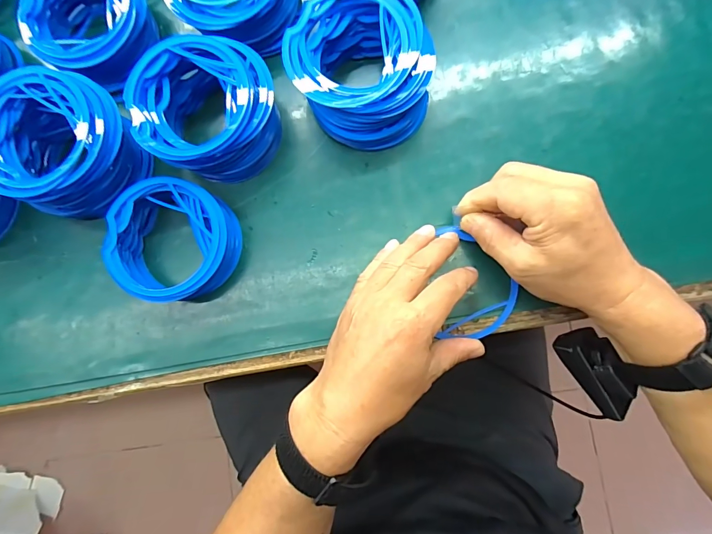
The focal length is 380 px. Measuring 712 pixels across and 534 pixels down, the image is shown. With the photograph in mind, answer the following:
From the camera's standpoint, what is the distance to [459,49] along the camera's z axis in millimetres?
334

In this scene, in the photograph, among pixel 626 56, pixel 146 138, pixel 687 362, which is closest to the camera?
pixel 687 362

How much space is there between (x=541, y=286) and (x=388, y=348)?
0.373 feet

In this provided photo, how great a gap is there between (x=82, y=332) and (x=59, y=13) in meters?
0.293

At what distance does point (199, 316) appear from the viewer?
1.068ft

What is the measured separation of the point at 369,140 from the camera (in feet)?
1.055

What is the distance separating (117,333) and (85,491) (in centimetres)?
114.4

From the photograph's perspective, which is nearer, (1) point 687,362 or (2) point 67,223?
(1) point 687,362

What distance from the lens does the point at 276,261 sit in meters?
0.328

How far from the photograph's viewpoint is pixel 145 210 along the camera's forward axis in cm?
32.6

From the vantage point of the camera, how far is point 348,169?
33.1cm

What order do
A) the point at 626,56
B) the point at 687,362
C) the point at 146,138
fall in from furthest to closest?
the point at 626,56
the point at 146,138
the point at 687,362

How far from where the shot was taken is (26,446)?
1.103m

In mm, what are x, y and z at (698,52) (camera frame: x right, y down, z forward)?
(285, -178, 316)

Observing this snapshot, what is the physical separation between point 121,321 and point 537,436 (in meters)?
0.492

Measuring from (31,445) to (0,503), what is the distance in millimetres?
154

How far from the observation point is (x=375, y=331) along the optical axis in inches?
10.20

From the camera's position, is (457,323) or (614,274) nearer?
(614,274)

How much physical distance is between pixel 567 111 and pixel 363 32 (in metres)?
0.184

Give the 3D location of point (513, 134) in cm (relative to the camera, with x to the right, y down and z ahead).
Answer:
(13.3, -11.1, 32.0)

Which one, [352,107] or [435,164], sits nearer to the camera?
[352,107]

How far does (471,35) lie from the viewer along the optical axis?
334 millimetres

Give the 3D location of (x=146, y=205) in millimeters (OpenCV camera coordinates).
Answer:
(-179, -53, 324)
